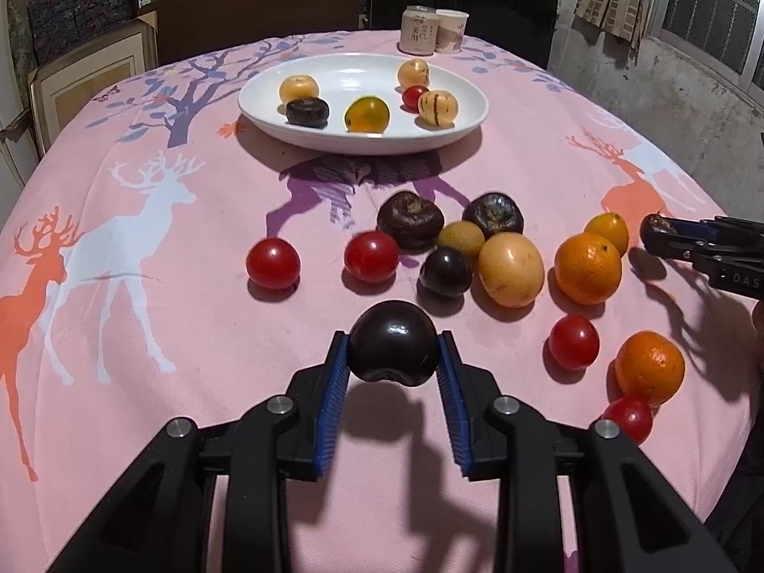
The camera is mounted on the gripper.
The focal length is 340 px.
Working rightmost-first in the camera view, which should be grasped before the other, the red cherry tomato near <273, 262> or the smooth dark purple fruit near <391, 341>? the smooth dark purple fruit
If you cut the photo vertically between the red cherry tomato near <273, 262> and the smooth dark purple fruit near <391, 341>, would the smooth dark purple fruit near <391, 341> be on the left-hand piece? no
